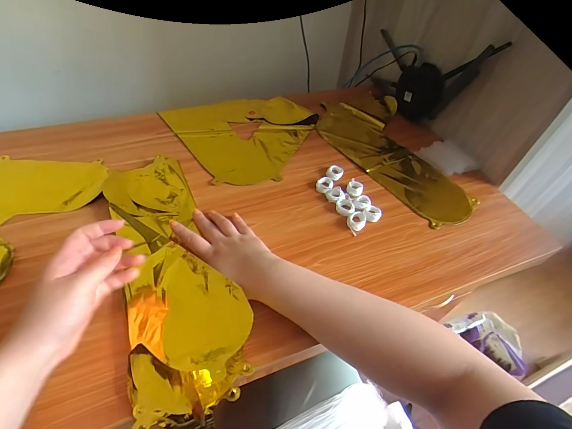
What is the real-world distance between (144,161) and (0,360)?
0.368 m

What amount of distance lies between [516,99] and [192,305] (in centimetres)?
59.1

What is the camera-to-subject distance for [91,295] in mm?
302

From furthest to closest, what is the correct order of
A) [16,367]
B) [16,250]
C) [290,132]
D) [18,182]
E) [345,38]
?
[345,38] > [290,132] > [18,182] > [16,250] > [16,367]

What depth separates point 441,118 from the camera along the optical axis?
2.074 ft

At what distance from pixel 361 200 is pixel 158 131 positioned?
16.40 inches

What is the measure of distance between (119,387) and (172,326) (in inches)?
3.00

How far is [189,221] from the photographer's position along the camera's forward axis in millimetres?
473

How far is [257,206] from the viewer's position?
0.503 meters

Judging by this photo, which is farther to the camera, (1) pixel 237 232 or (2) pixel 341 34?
(2) pixel 341 34

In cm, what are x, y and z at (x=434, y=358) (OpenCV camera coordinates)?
(14.7, 14.2, 30.4)

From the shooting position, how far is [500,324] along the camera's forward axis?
937 millimetres

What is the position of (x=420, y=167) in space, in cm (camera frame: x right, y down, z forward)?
(26.5, -9.2, 60.6)

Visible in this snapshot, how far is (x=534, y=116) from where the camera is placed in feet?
1.604

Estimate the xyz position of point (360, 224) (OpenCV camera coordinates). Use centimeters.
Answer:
(11.7, 1.5, 48.6)

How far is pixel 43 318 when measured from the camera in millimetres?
273

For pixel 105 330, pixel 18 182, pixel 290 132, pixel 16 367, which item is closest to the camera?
pixel 16 367

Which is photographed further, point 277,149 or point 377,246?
point 277,149

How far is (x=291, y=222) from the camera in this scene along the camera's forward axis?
489 mm

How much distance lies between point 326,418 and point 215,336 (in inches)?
10.27

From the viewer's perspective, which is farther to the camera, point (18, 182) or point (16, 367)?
point (18, 182)

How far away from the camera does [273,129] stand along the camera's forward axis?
641 millimetres

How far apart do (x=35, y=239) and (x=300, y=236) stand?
1.233 feet
